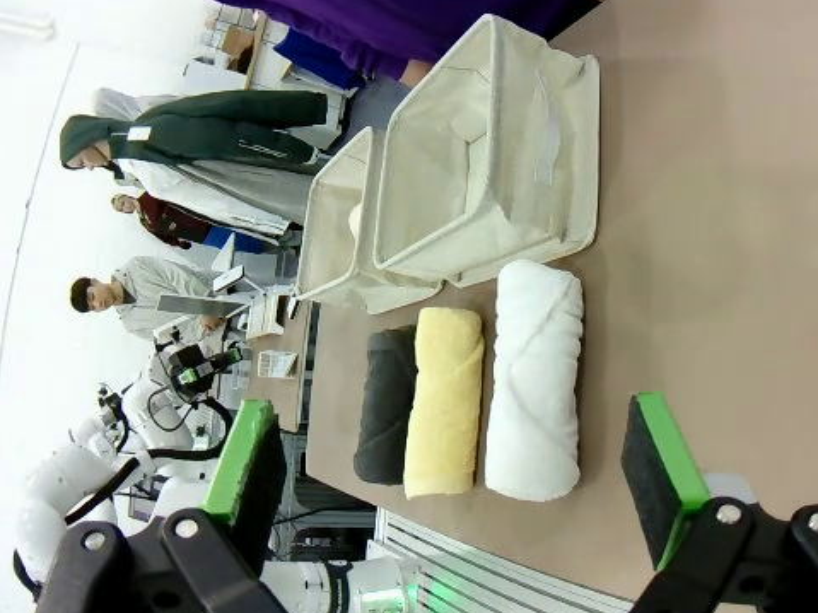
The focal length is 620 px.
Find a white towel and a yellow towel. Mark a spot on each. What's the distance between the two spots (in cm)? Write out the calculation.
White towel: pixel (533, 467), depth ≈ 50.3 cm
Yellow towel: pixel (441, 444), depth ≈ 66.3 cm
Difference across the image ≈ 9.0 cm
Depth difference = 66.3 − 50.3 = 16.0 cm
Straight-line distance = √(difference across the image² + depth difference²) = √(9.0² + 16.0²) = 18.4 cm
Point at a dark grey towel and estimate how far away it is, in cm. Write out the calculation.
Position in the image: (391, 361)
Opposite edges: (377, 482), (396, 328)
Apparent span = √((396 − 377)² + (482 − 328)²) = 155 px
Actual span ≈ 21.1 cm
Distance from the camera = focal length × actual span / apparent span = 620 × 21.1 / 155 = 84.4 cm
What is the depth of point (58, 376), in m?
4.259
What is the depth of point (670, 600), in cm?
7.5
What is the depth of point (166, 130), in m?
2.070
